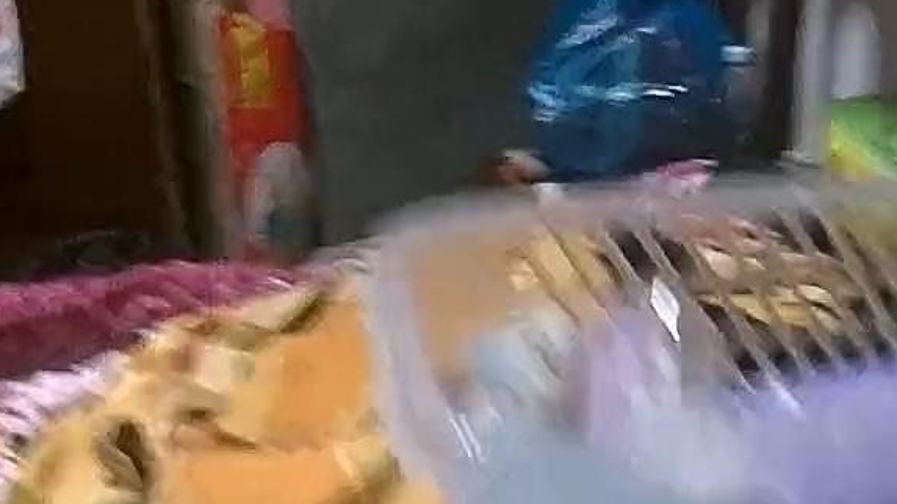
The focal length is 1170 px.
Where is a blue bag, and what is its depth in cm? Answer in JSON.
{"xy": [631, 79], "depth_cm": 162.4}
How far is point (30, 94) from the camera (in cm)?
222.3
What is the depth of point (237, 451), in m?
0.88
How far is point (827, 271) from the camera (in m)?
0.47
